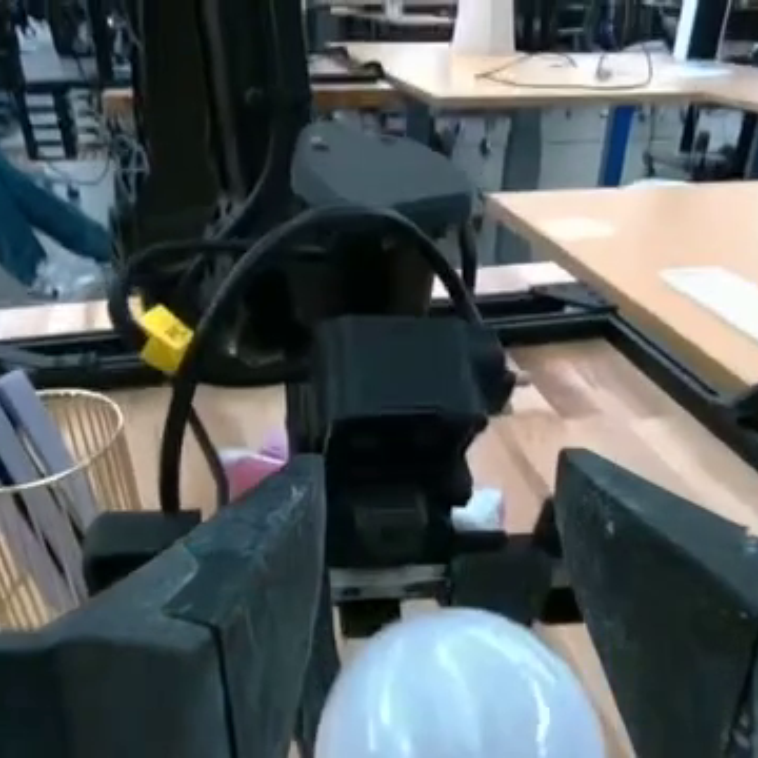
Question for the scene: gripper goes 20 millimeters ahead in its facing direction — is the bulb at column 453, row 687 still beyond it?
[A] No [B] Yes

[A]

